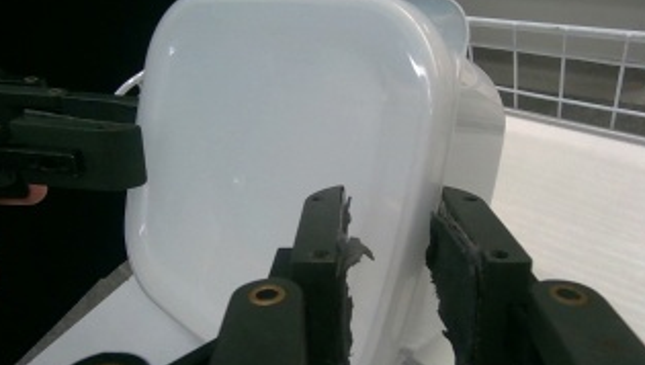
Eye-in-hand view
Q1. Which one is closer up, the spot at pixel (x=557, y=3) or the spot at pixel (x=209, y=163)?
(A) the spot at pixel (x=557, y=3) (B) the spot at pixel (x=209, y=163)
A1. B

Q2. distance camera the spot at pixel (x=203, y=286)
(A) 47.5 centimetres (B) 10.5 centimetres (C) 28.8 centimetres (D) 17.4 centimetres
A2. D

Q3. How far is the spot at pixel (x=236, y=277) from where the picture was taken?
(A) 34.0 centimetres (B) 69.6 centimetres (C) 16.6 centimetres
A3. C

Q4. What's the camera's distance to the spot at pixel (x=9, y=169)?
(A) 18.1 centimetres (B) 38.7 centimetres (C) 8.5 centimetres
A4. A

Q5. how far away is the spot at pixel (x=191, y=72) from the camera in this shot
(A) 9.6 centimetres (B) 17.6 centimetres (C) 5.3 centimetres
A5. B

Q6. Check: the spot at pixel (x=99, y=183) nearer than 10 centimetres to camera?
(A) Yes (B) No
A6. B

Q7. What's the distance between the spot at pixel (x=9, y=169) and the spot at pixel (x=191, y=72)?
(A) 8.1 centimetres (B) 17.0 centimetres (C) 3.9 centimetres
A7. A

